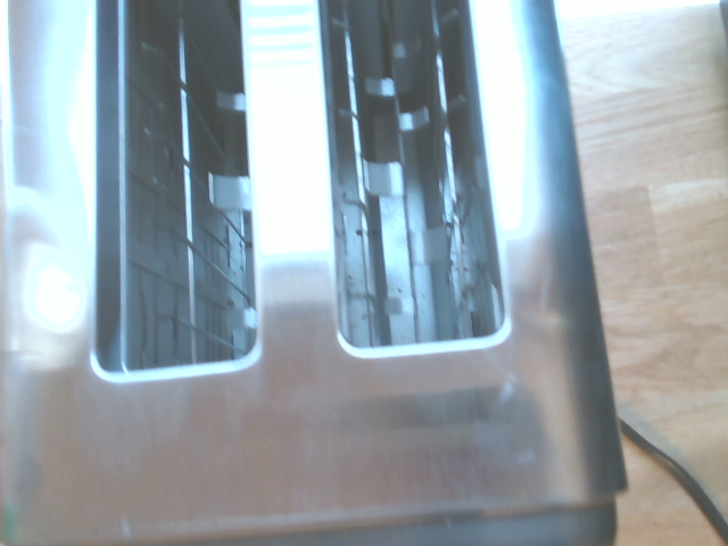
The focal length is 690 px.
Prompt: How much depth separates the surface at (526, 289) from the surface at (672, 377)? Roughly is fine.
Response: It's 16 centimetres deeper.

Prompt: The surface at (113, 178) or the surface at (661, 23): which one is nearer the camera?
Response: The surface at (113, 178) sits closer.

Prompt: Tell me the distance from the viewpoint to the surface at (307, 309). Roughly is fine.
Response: The surface at (307, 309) sits about 15 centimetres away.

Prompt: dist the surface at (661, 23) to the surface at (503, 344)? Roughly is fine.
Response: About 26 centimetres, straight-line.

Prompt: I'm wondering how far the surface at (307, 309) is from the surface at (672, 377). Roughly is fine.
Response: Somewhere around 22 centimetres.

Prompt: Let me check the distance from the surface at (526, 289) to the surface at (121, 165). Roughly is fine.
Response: roughly 10 centimetres

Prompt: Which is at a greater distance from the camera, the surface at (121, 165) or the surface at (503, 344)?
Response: The surface at (121, 165).

